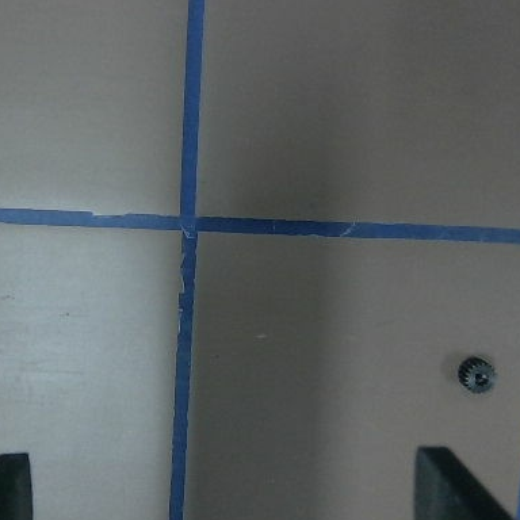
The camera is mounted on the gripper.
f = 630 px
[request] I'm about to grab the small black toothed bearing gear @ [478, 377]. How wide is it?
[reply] 24 mm
